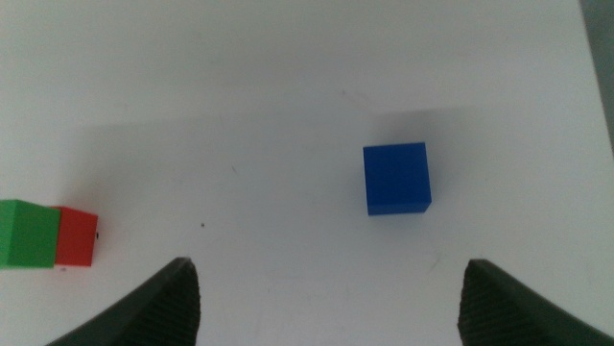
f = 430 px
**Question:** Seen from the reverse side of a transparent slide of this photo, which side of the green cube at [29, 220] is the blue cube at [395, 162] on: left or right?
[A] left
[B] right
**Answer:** [A] left

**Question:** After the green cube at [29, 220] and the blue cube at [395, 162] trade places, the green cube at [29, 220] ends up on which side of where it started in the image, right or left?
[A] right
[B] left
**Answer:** [A] right

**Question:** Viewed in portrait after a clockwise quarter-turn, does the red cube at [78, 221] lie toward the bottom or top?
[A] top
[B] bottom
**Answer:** [A] top

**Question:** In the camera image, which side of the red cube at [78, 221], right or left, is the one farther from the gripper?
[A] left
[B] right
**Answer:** [A] left

